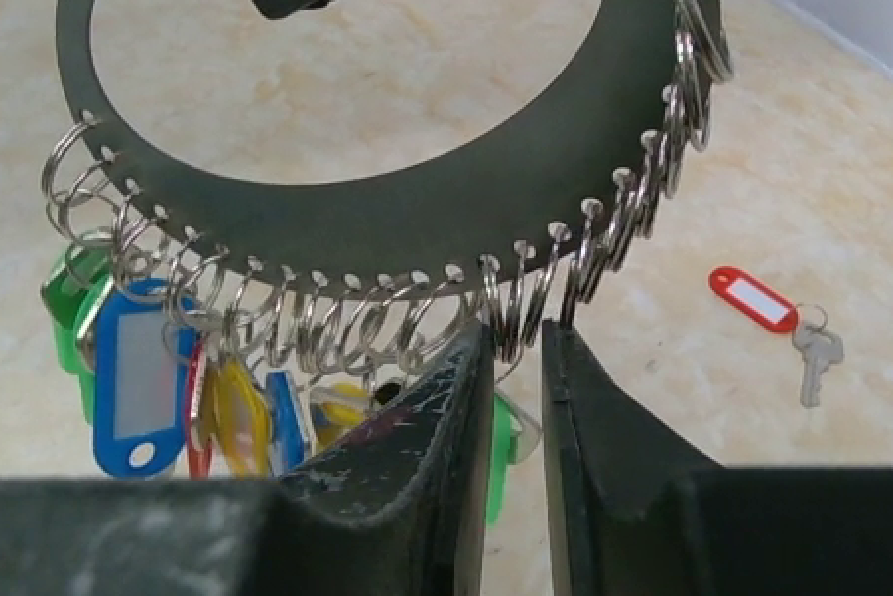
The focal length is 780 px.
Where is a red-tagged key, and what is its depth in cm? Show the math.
Location: (733, 285)
Opposite edges: (715, 272), (794, 325)
Span in pixels = √((794 - 715)² + (325 - 272)²) = 95 px
Real span ≈ 4.7 cm
Distance = focal length · real span / span in pixels = 780 · 4.7 / 95 = 38.6 cm
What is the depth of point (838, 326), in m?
0.387
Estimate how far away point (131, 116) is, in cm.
41.9
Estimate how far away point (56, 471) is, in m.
0.265
